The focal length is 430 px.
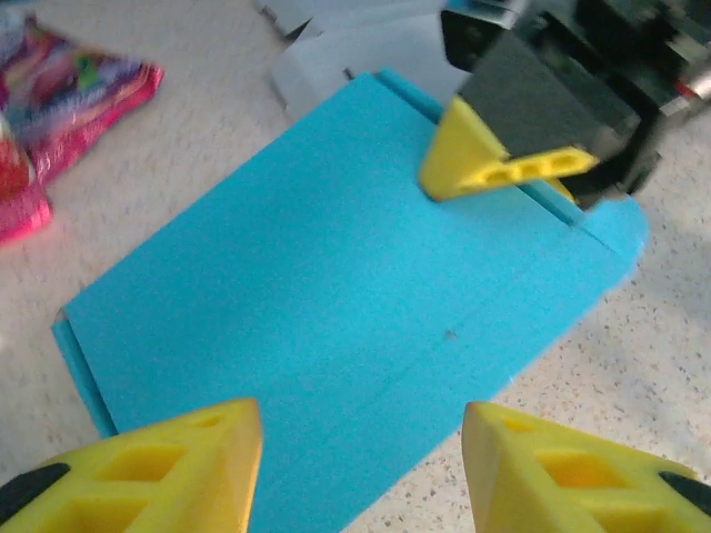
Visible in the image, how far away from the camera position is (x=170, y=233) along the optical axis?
20.5 cm

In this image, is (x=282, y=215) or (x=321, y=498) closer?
(x=321, y=498)

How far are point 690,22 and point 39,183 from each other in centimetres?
33.2

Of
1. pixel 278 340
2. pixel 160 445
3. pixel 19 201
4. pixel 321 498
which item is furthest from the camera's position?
pixel 19 201

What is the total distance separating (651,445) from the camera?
0.236 m

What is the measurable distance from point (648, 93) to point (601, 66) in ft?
0.066

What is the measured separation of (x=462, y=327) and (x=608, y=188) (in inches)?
3.74

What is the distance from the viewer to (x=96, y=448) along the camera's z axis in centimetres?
6.9

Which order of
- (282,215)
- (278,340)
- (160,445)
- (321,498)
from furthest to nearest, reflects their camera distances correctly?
(282,215) > (278,340) > (321,498) > (160,445)

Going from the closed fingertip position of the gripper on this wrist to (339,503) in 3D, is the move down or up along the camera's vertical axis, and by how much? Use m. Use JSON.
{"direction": "down", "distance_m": 0.044}

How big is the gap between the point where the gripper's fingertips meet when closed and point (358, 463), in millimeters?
61

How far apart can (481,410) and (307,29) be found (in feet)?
1.256

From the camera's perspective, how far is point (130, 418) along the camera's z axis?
17.2 cm

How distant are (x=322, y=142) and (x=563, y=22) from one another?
109 millimetres

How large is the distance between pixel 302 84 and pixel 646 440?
13.26 inches

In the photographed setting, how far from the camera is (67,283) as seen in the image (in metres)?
0.262

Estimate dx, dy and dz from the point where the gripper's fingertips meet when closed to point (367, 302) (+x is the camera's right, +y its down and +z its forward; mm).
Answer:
(3, -20, 74)

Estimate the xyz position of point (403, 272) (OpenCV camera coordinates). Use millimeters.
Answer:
(19, 3, 169)

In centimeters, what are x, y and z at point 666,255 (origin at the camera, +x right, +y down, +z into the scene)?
(22.5, -0.7, 31.0)

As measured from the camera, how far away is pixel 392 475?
142mm

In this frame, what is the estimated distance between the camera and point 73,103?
30.4 cm

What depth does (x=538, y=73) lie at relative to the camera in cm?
15.7

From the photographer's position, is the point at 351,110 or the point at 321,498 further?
the point at 351,110

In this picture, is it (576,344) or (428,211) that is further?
(576,344)

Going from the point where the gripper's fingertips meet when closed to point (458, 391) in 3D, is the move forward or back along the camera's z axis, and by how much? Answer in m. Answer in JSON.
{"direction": "forward", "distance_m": 0.054}

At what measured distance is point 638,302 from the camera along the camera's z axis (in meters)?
0.287

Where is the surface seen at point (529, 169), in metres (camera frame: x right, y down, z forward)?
(0.066, -0.036, 0.162)
